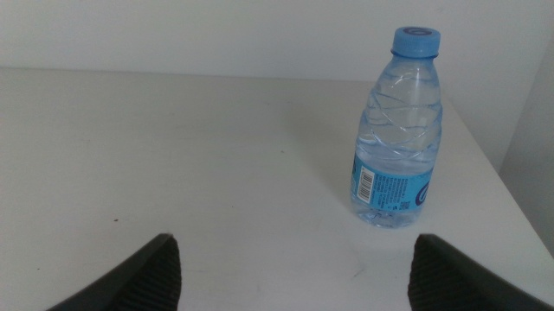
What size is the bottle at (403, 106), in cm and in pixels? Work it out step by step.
Real size ≈ 16.4 cm
Opposite edges: (382, 226), (418, 27)
Size in pixels = √((418 - 382)² + (226 - 27)²) = 202 px
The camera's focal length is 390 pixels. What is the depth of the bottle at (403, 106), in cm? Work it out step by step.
Depth = focal length · real size / size in pixels = 390 · 16.4 / 202 = 31.7 cm
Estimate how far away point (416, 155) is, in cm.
30.1
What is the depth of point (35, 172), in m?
0.407
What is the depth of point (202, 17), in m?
0.589
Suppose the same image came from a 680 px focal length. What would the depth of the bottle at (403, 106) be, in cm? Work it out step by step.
Depth = focal length · real size / size in pixels = 680 · 16.4 / 202 = 55.2 cm
